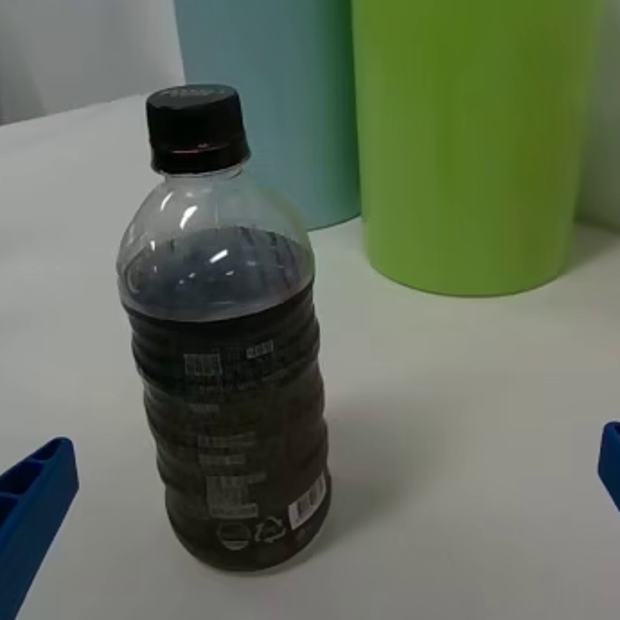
- Does the cap at (180, 128) have a width larger than 0.5 inches?
- yes
- What's the distance from my viewpoint to the cap at (180, 128)? Give it in inches.
- 8.5 inches
- the bottle at (216, 295), width
Give it in inches.
- 2.5 inches
